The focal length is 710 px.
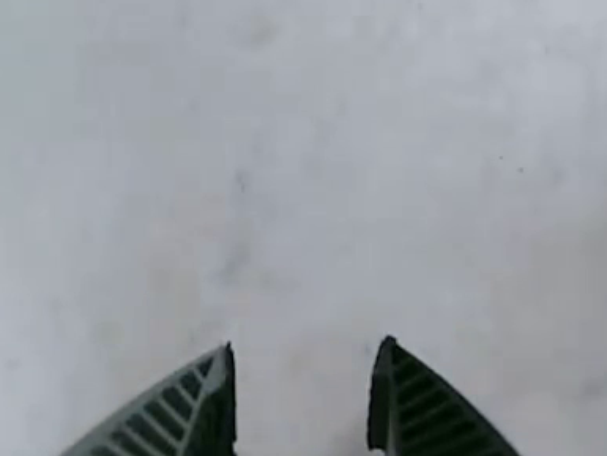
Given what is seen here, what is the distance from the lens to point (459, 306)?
13.8cm

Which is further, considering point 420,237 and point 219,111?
point 219,111

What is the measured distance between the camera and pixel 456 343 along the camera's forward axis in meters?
0.136

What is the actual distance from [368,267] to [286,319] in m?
0.021

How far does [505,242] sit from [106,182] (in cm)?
10.4

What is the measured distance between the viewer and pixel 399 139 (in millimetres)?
153

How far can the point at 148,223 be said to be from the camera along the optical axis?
6.96 inches

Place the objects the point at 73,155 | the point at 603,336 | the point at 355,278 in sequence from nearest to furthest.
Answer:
1. the point at 603,336
2. the point at 355,278
3. the point at 73,155

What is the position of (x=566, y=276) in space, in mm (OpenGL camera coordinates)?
(48, -9, -131)

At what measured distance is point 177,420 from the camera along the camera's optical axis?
0.105 meters

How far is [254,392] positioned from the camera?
0.151m

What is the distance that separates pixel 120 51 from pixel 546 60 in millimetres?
114

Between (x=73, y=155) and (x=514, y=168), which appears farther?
(x=73, y=155)

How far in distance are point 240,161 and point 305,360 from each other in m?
0.051

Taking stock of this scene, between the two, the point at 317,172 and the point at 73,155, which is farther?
the point at 73,155

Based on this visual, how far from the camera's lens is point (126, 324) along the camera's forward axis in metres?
0.171

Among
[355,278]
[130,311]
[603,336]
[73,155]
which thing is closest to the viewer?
[603,336]

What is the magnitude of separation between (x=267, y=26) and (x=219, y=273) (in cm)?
6.3

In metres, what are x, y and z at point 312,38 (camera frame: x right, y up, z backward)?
(0.002, 0.045, -0.171)

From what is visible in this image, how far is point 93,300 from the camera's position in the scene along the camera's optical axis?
0.178m

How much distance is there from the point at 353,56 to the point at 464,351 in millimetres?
71

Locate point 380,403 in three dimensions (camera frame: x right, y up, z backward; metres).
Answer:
(0.012, -0.028, -0.113)

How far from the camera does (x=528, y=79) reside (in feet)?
0.474
